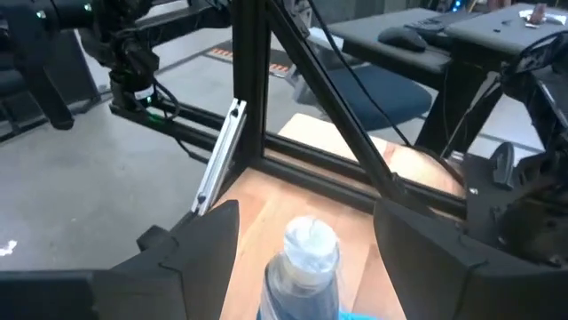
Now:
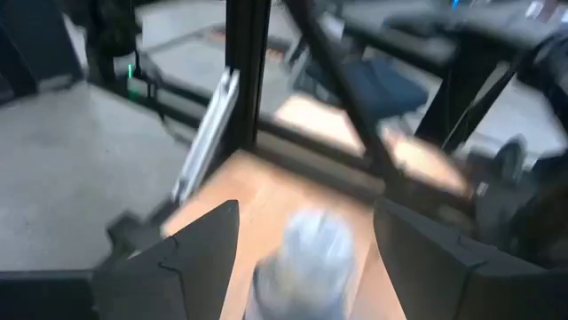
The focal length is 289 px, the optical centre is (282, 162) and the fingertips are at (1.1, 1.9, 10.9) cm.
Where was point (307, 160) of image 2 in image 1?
[310, 174]
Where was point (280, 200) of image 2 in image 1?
[287, 211]
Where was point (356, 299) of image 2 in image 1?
[357, 296]
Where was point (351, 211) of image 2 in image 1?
[352, 220]
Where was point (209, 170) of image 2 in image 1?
[224, 186]
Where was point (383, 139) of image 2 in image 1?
[378, 149]
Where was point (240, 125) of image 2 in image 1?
[249, 144]
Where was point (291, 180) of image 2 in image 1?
[297, 194]
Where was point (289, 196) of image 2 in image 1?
[295, 207]
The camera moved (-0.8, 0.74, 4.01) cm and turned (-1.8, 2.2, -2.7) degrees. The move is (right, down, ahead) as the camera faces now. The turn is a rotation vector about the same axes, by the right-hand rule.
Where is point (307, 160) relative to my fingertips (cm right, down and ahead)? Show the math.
Match in image 1: (310, 174)
Lens distortion: small
With the camera's turn undone = (310, 174) rotated by (1.8, -2.2, 2.7) degrees = (298, 166)
Disparity in x = 298 - 307 = -9 px, too small to triangulate
Depth ≈ 36.9 cm
Right of the camera = (x - centre x) × depth / focal length = (307 - 282) × 36.9 / 289 = 3.2 cm
Down from the camera = (y - centre y) × depth / focal length = (160 - 162) × 36.9 / 289 = -0.3 cm
From the fingertips = (right, down, depth) - fingertips = (3.2, -0.3, 36.9) - (1.1, 1.9, 10.9) = (2.1, -2.2, 26.0) cm
If I closed now, would that point be between the fingertips? no
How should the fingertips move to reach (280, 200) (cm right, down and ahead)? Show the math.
Match in image 1: (287, 211)
Lens distortion: small
With the camera's turn undone = (287, 211) rotated by (1.8, -2.2, 2.7) degrees = (274, 202)
Disparity in x = 274 - 280 = -6 px, too small to triangulate
Depth ≈ 33.2 cm
Right of the camera = (x - centre x) × depth / focal length = (280 - 282) × 33.2 / 289 = -0.2 cm
Down from the camera = (y - centre y) × depth / focal length = (200 - 162) × 33.2 / 289 = 4.4 cm
From the fingertips = (right, down, depth) - fingertips = (-0.2, 4.4, 33.2) - (1.1, 1.9, 10.9) = (-1.3, 2.5, 22.3) cm
If I closed now, would that point be between the fingertips? no
